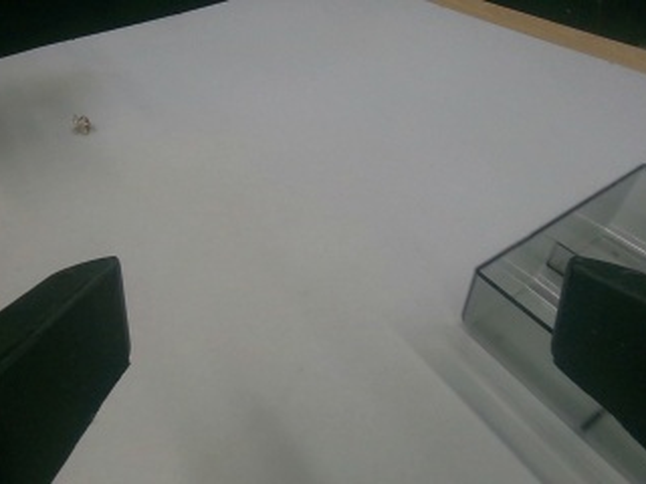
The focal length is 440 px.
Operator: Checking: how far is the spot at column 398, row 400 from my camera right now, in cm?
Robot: 18.9 centimeters or so.
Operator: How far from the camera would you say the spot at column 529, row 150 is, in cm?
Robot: It's about 31.6 centimeters away.
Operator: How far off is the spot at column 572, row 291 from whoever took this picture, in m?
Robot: It's roughly 0.085 meters from the lens.
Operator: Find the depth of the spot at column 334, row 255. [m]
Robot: Approximately 0.249 meters.
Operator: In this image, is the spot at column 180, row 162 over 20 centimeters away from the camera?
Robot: Yes.
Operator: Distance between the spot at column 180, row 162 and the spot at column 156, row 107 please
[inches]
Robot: Approximately 3.7 inches.
